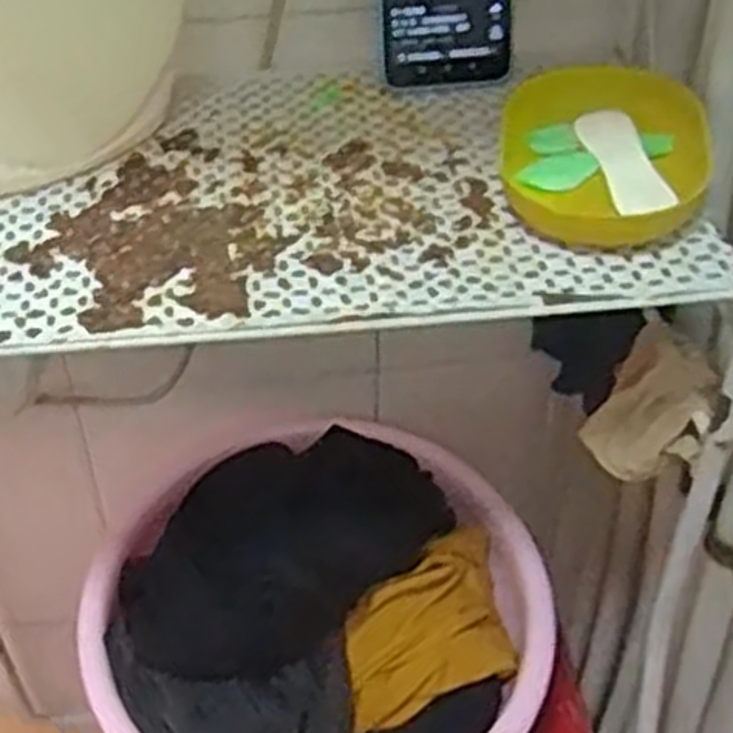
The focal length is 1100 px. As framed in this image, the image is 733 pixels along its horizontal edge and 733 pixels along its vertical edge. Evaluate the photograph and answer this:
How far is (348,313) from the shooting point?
0.536 m

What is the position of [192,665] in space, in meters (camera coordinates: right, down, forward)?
(-0.121, 0.207, 0.778)

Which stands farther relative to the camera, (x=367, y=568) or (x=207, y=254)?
(x=367, y=568)

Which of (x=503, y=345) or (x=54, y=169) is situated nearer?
(x=54, y=169)

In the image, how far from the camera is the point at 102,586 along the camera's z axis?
0.844 meters

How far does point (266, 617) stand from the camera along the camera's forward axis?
77.4cm

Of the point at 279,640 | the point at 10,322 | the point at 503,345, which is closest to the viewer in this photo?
the point at 10,322

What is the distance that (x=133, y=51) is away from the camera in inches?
23.46

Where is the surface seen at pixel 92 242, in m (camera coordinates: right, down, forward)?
(-0.145, -0.066, 0.574)

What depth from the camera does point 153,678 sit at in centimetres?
78.1

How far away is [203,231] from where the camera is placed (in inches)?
22.72

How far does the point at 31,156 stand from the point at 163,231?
91 millimetres

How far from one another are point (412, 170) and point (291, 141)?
75 millimetres

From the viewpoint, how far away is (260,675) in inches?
30.51

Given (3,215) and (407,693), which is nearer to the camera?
(3,215)

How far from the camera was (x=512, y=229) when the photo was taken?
0.588m

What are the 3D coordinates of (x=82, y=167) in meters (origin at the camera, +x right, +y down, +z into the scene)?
(-0.161, -0.113, 0.614)

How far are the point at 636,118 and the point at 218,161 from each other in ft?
0.797

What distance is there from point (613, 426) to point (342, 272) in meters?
0.243

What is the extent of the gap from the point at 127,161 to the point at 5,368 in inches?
9.41

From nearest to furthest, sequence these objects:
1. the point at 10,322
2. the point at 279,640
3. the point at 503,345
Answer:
1. the point at 10,322
2. the point at 279,640
3. the point at 503,345

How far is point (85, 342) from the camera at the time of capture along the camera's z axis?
1.706 ft

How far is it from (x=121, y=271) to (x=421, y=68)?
0.240m
